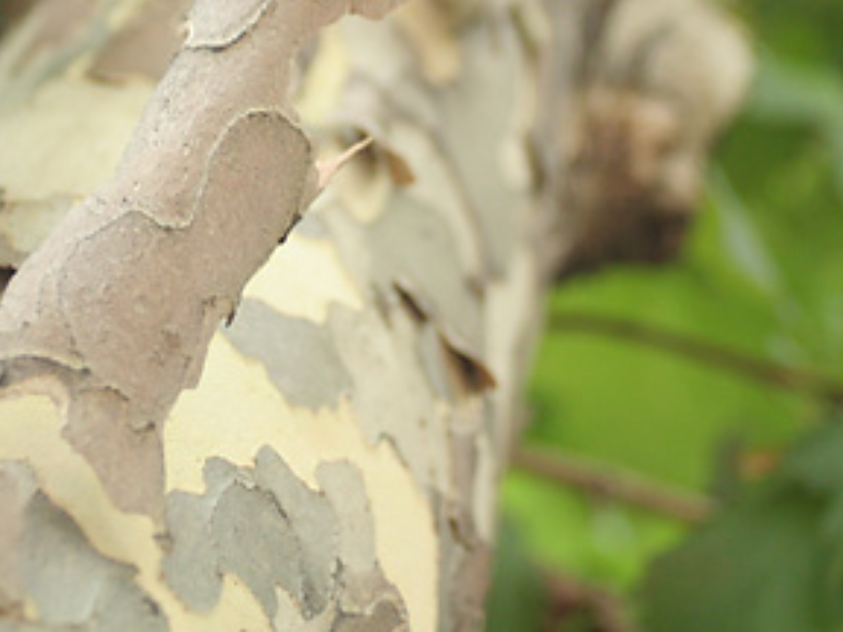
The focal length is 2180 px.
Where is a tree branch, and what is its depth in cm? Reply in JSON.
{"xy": [613, 484], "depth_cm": 72.2}
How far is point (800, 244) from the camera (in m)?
0.966
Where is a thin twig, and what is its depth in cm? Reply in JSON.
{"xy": [706, 355], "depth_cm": 73.6}
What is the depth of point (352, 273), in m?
0.462
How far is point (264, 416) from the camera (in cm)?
42.6
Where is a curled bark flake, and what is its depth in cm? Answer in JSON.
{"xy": [226, 136], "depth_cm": 39.8}
